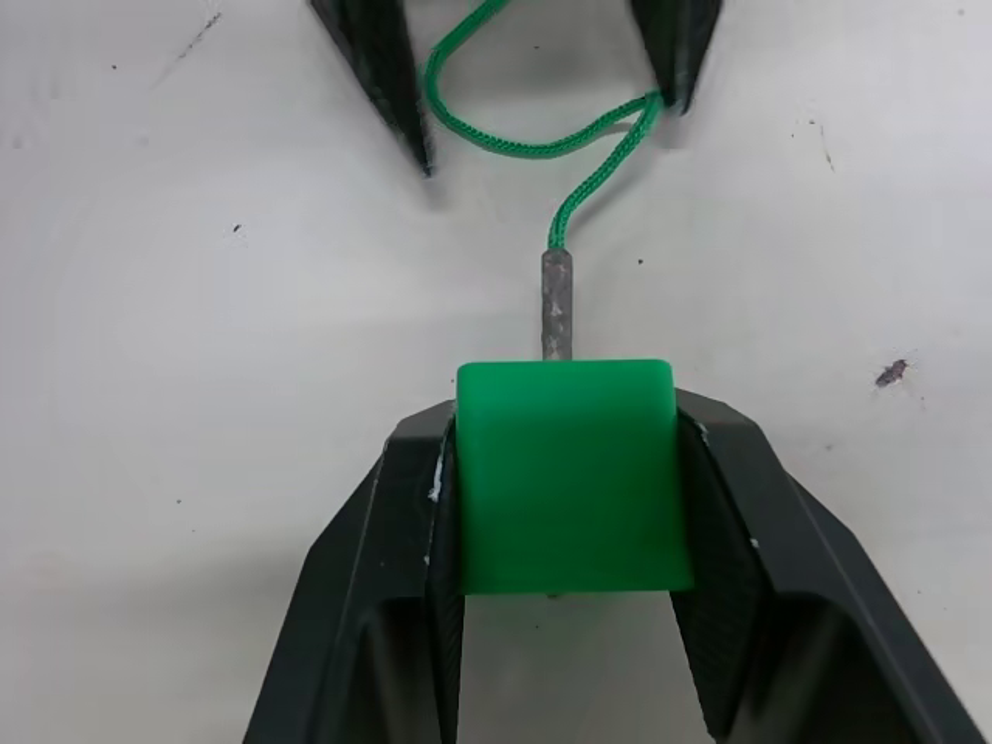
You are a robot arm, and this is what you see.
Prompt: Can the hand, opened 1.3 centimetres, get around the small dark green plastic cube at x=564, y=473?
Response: no

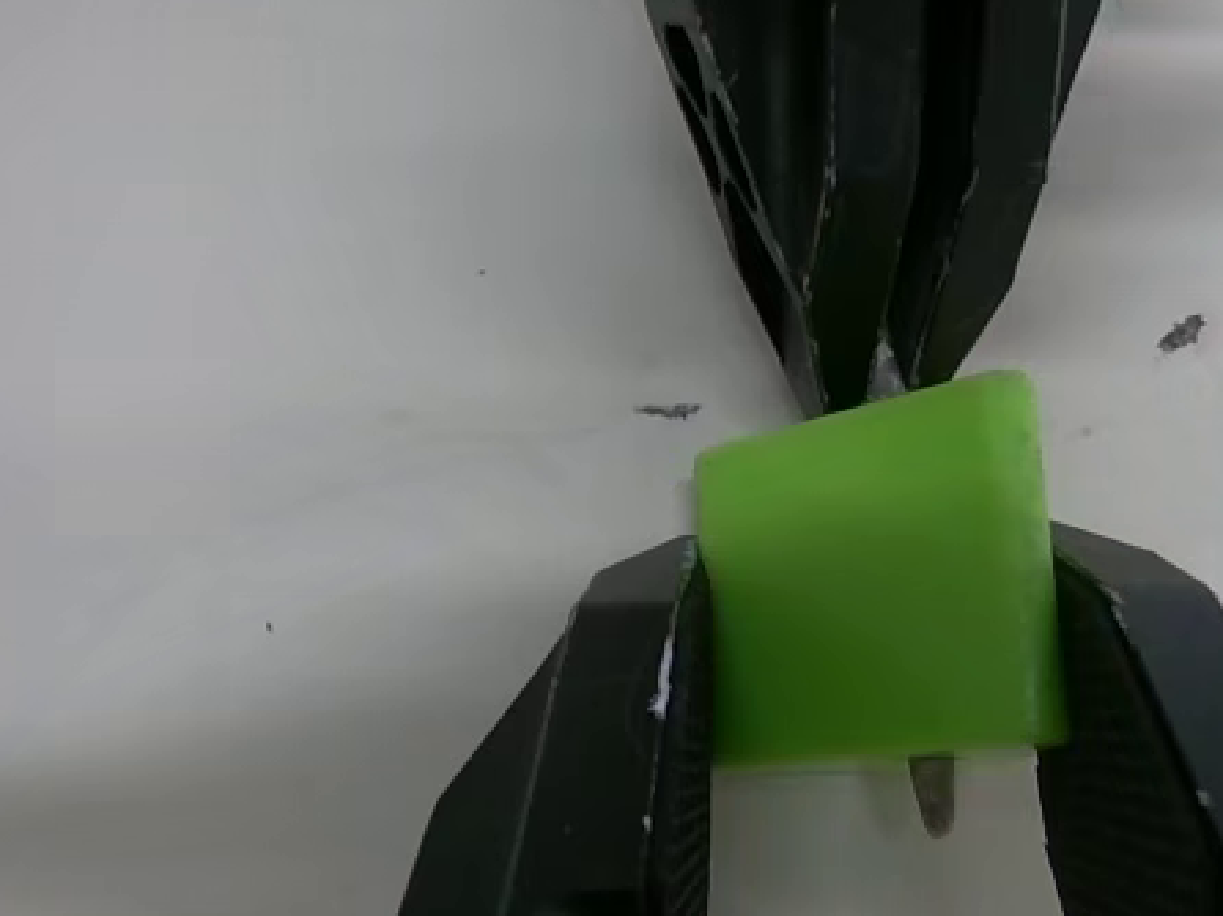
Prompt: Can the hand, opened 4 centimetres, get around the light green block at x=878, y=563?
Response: yes

